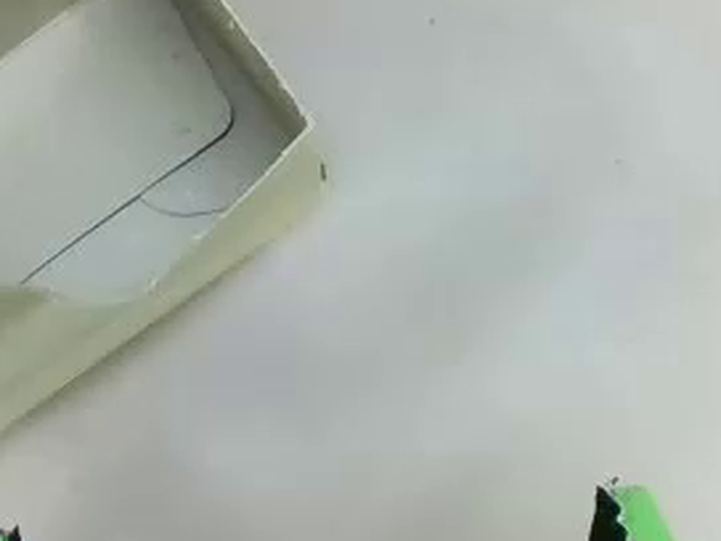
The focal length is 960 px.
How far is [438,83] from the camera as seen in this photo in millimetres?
243

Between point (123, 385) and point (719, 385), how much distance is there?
0.15 metres

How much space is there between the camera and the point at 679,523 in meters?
0.23

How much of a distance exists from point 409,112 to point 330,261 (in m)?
0.04

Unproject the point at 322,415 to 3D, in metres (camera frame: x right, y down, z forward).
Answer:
(-0.009, 0.036, 0.237)

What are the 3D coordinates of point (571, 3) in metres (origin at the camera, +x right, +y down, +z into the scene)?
(0.056, -0.070, 0.244)

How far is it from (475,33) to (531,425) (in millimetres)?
101

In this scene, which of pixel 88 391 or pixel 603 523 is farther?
pixel 88 391

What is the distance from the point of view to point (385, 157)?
0.24 m

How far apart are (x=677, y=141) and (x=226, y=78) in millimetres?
118

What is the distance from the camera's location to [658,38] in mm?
243

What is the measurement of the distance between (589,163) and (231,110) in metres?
0.09

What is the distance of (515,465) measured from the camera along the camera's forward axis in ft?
0.77

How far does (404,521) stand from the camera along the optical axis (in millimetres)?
234

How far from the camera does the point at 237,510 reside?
0.23 metres

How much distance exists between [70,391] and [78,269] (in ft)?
0.10

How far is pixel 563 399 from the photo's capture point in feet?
0.77

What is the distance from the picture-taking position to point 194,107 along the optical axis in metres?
0.24

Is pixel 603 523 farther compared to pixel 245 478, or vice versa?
pixel 245 478

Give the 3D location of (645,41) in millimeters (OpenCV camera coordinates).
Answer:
(76, -60, 243)
